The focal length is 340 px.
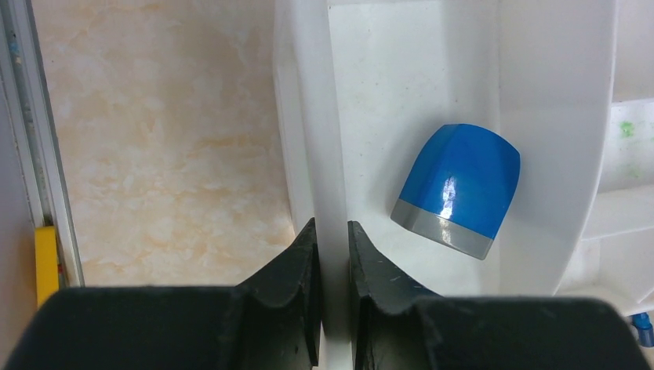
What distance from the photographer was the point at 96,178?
1.077 feet

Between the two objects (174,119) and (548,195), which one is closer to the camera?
(548,195)

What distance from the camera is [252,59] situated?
0.331 metres

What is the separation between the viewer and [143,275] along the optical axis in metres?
0.352

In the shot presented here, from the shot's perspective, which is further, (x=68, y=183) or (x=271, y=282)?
(x=68, y=183)

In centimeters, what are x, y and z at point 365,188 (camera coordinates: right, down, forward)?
(1.7, 0.2, 15.2)

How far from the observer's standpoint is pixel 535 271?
0.161 meters

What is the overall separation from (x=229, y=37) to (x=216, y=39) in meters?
0.012

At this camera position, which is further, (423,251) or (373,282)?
(423,251)

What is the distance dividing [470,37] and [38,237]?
0.427m

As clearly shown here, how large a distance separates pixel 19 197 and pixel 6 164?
0.119 ft

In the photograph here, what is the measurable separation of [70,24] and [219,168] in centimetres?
17.8

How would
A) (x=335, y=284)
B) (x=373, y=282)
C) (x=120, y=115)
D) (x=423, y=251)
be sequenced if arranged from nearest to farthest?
(x=373, y=282)
(x=335, y=284)
(x=423, y=251)
(x=120, y=115)

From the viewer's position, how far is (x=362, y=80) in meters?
0.148

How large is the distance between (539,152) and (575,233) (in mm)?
40

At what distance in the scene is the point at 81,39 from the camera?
0.306m

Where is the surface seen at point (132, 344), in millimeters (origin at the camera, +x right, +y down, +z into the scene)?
(-18, 15, 31)

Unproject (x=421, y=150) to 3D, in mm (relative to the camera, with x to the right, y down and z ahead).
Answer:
(42, -15, 148)

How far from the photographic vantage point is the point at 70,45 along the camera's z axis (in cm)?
30.6

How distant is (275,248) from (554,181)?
0.924 feet

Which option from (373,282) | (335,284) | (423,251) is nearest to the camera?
(373,282)

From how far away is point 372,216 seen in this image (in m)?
0.156

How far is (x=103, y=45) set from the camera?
309mm
